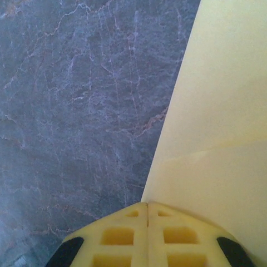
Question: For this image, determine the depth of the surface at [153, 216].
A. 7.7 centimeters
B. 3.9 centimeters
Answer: A

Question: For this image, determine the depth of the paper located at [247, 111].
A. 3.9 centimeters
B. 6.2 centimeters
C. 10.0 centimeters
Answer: B

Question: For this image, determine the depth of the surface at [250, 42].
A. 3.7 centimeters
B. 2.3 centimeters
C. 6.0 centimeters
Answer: C

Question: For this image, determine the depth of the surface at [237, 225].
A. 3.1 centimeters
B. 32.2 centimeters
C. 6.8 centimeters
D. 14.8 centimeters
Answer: C

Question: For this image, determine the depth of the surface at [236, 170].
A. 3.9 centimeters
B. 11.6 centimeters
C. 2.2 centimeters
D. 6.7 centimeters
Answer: D

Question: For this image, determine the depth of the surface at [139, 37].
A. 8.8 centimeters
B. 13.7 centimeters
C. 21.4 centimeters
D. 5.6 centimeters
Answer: A

